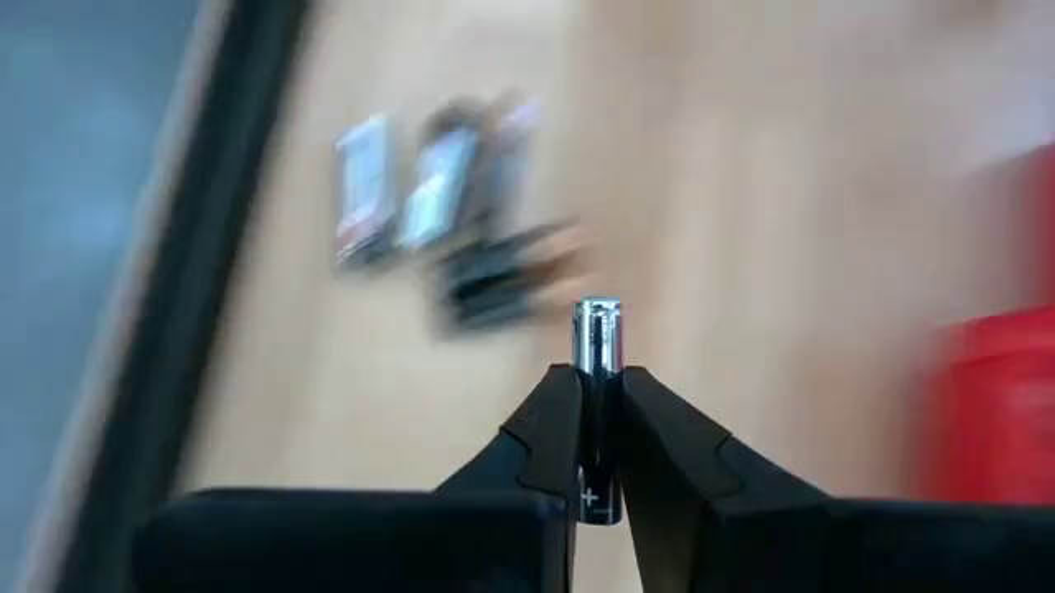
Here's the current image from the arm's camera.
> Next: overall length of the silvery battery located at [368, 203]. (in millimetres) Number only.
49
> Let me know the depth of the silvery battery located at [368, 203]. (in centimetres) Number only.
18.0
